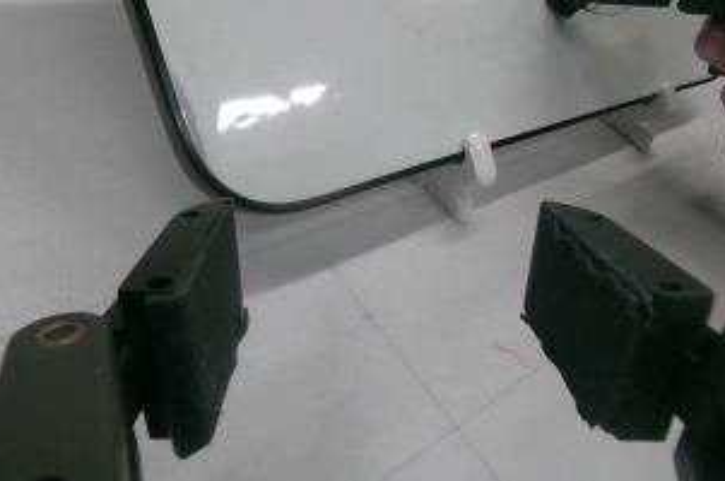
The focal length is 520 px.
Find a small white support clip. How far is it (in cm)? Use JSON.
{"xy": [454, 181], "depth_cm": 22.6}
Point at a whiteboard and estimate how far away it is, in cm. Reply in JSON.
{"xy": [331, 92], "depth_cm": 17.9}
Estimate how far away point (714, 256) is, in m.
0.276
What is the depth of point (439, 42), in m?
0.206
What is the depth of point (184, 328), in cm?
7.9
